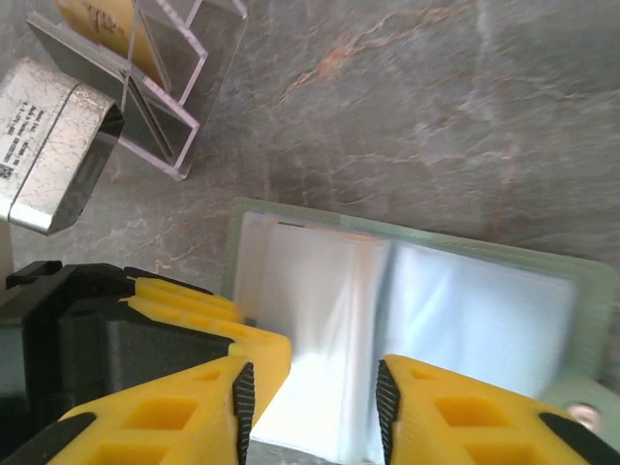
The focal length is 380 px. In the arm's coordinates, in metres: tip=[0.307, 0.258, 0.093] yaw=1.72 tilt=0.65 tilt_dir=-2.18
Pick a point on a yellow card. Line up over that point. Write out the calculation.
Yellow card: at (92, 19)
Spot straight below the gripper: (393, 315)
Gap right in the picture ≈ -0.144 m
Gap up in the picture ≈ 0.139 m
Picture right, in the arm's axes = (cos(yaw), sin(yaw)) = (cos(1.72), sin(1.72)) = (-0.149, 0.989)
Picture up, in the arm's axes = (-sin(yaw), cos(yaw)) = (-0.989, -0.149)
Move = gap right * picture right + gap up * picture up = -0.144 * (-0.149, 0.989) + 0.139 * (-0.989, -0.149) = (-0.116, -0.163) m
Target = tip + move = (0.307, 0.258) + (-0.116, -0.163) = (0.191, 0.095) m
Distance to move = sqrt((-0.116)^2 + (-0.163)^2) = 0.200 m
Lined up before moving (within 0.02 m)? 0.200 >= 0.02, so no
